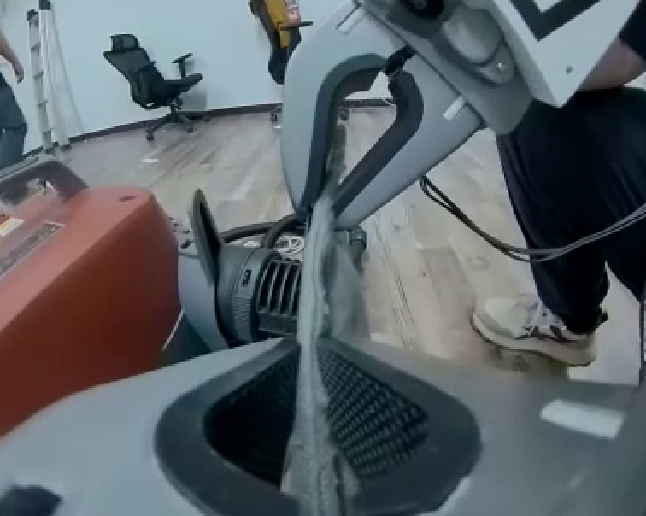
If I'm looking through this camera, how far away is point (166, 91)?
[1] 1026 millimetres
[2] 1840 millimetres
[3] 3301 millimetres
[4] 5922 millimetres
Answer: [2]
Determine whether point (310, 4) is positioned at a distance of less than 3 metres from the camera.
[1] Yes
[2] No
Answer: [1]
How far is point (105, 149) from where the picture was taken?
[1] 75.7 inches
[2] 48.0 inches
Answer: [1]
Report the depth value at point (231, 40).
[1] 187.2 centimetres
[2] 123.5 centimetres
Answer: [1]
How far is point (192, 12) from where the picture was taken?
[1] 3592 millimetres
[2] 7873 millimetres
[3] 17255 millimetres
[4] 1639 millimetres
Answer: [4]
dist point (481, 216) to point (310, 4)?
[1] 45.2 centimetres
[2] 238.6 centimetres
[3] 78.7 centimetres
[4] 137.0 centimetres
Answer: [2]
